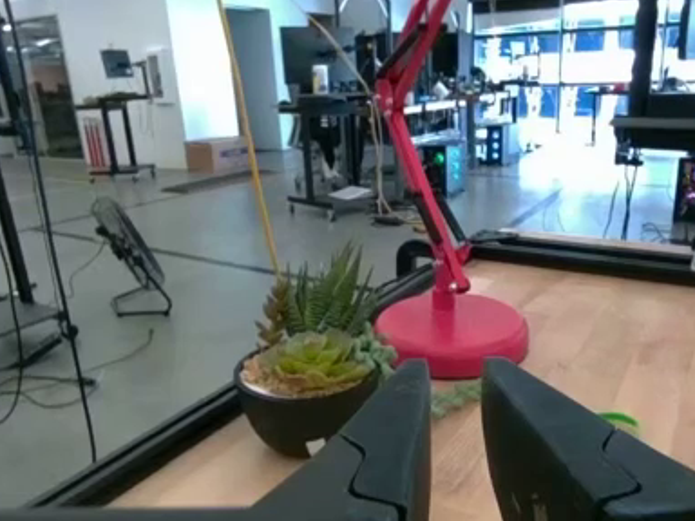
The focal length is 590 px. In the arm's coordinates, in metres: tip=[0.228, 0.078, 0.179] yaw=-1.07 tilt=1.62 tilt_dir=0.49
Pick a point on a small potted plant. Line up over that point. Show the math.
Small potted plant: pixel (317, 366)
Going straight down, the gripper lands: below the picture
Offset right in the picture ≈ -0.064 m
Offset up in the picture ≈ 0.247 m
Picture right, in the arm's axes = (cos(yaw), sin(yaw)) = (cos(-1.07), sin(-1.07)) = (0.480, -0.877)
Picture up, in the arm's axes = (-sin(yaw), cos(yaw)) = (0.877, 0.480)
Move = offset right × picture right + offset up × picture up = -0.064 × (0.480, -0.877) + 0.247 × (0.877, 0.480) = (0.186, 0.175) m
New position = tip + move = (0.228, 0.078) + (0.186, 0.175) = (0.414, 0.253) m
Length of the move = √(0.186² + 0.175²) = 0.255 m
Lined up before the move (within 0.02 m)? 0.255 ≥ 0.02, so no
